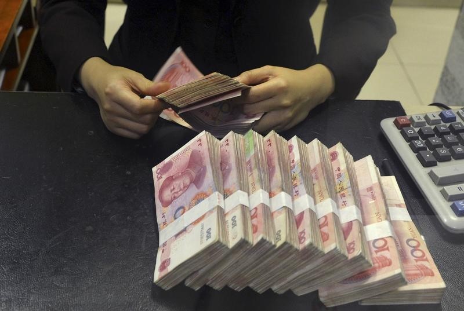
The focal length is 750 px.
**Question:** Camera-to-paper band around bundle at (191, 216) range, in cm?
**Answer:** 83.5

**Question:** Whats the length of the paper band around bundle at (191, 216)
[cm]
**Answer:** 8.5

